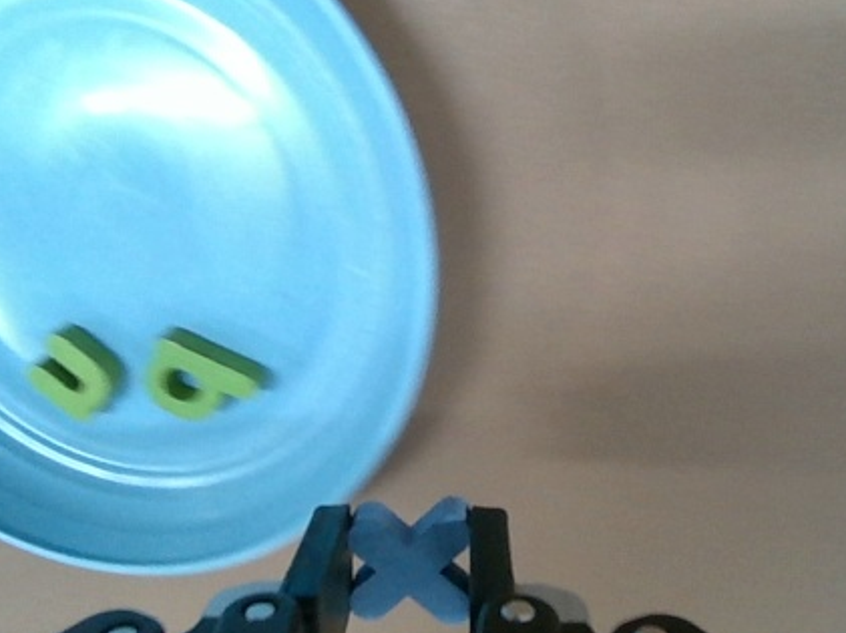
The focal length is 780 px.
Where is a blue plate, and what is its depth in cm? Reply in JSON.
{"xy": [99, 115], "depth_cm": 21.6}
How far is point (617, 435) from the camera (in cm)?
22.2
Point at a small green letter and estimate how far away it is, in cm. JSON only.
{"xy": [193, 376], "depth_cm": 22.7}
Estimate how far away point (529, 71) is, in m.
0.198
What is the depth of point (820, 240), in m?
0.198
